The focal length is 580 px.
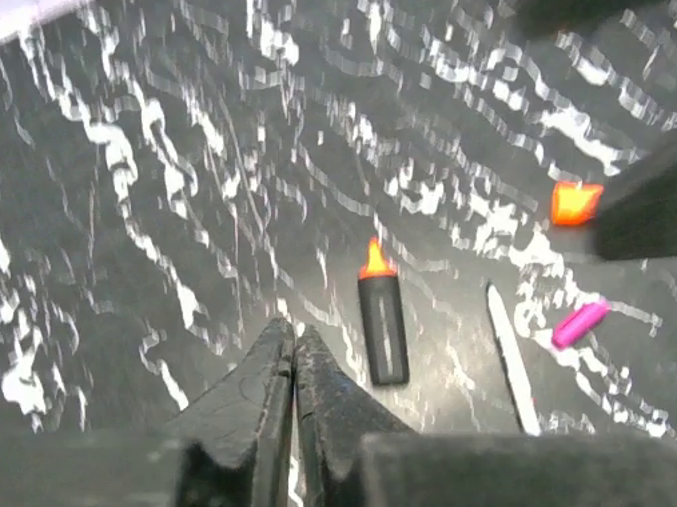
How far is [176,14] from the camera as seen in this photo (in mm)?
598

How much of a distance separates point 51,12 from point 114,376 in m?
0.382

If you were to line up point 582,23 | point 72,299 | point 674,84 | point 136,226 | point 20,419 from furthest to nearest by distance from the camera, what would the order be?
1. point 674,84
2. point 136,226
3. point 72,299
4. point 20,419
5. point 582,23

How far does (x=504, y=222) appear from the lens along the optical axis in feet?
1.475

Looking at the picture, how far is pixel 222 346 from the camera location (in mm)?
412

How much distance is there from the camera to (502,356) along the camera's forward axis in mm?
397

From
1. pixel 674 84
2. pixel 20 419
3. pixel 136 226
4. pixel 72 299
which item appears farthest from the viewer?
pixel 674 84

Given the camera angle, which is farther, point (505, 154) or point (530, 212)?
point (505, 154)

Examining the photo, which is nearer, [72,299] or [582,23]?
[582,23]

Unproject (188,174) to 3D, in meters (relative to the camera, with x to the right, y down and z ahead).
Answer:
(-0.130, -0.068, 0.493)

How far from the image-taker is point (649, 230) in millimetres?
98

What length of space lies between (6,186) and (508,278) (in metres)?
0.434

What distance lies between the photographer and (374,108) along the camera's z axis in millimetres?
516

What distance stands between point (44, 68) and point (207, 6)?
7.08 inches

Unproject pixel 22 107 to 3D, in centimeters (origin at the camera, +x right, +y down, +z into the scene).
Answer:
(-31.0, -14.3, 54.6)

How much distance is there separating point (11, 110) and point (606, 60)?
0.557 metres

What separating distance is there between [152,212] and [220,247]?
2.81 inches

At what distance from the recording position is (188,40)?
1.899 ft

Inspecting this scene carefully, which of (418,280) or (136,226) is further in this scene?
(136,226)

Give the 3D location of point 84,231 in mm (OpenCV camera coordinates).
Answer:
(-212, -18, 469)

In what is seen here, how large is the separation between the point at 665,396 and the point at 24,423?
0.431 m

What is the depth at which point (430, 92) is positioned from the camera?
0.522 meters

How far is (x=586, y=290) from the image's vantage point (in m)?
0.416
